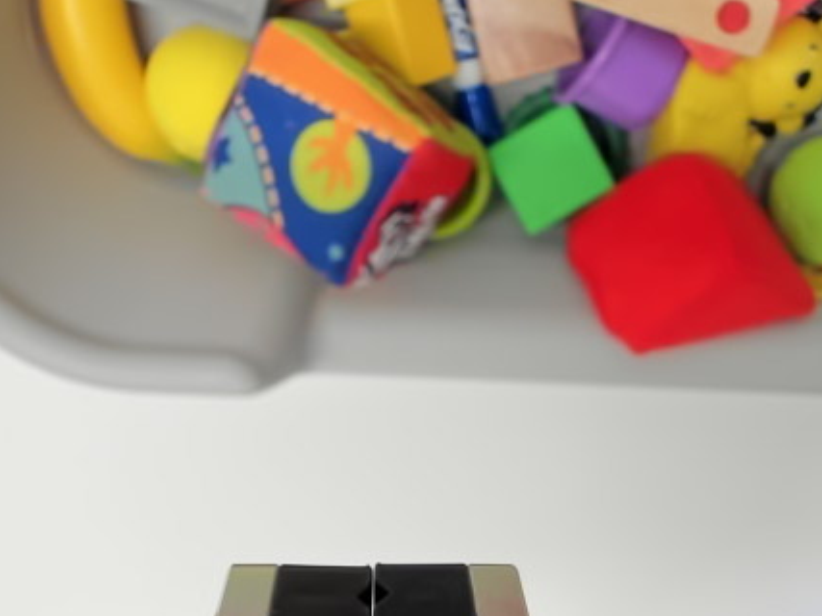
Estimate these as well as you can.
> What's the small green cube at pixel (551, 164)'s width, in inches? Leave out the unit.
1.9
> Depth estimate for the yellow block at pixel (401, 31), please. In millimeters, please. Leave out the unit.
429
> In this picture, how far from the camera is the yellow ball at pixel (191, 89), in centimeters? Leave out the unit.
41.6
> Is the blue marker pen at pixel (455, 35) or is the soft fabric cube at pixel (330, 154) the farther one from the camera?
blue marker pen
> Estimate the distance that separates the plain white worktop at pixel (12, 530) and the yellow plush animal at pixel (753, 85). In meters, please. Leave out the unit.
0.451
